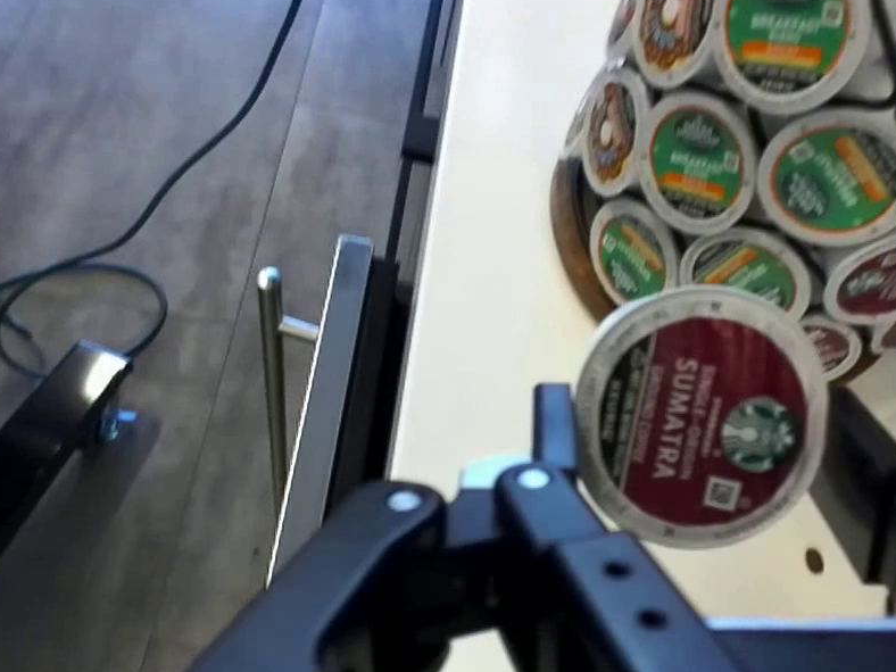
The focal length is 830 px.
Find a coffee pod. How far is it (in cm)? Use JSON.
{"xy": [698, 388], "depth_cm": 15.5}
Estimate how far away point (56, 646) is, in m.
1.02
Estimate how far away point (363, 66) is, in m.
1.57
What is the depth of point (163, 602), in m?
1.07
